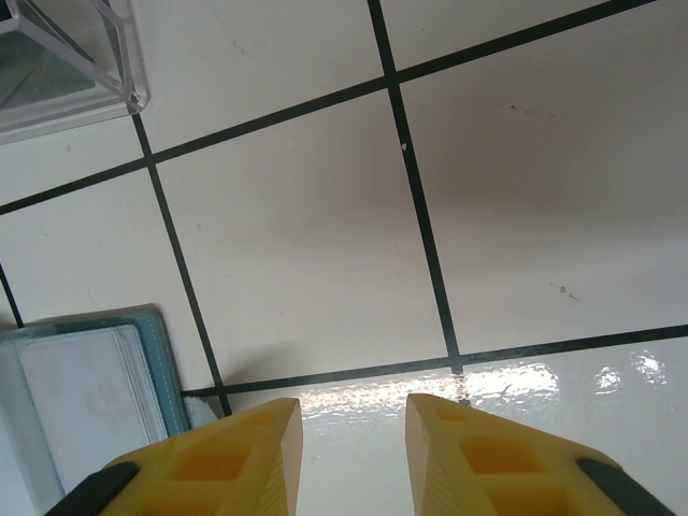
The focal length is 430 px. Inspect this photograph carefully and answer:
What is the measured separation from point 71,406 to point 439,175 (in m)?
0.194

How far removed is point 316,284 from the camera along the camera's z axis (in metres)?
0.161

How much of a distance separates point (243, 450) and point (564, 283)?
116mm

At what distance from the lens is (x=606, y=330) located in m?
0.139

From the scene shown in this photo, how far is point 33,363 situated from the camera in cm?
19.6

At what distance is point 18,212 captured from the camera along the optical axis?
191mm

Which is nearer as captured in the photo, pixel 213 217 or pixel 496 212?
pixel 496 212

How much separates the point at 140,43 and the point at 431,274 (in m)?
0.139

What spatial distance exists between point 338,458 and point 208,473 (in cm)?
11.7

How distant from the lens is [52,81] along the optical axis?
16.4 centimetres

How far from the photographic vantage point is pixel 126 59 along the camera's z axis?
0.531 feet

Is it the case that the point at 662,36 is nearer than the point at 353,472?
Yes

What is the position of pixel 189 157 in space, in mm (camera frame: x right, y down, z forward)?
(-60, -41, 164)

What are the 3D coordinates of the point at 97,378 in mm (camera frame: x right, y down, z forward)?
(-110, 52, 189)

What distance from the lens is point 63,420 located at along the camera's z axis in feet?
0.655

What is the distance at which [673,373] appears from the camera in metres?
0.136

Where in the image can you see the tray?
(65, 65)

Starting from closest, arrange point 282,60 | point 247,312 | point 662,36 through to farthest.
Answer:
point 662,36 < point 282,60 < point 247,312
